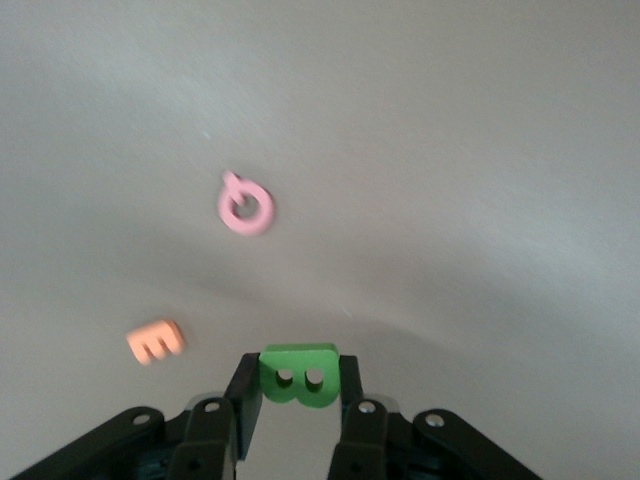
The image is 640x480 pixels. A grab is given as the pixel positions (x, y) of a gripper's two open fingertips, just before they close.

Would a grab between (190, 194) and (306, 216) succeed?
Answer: Yes

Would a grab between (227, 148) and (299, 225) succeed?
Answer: No

